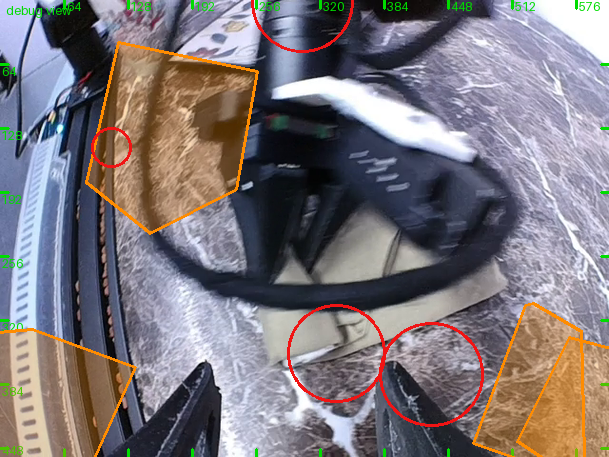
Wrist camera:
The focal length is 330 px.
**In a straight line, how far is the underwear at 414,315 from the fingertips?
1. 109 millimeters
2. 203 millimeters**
1

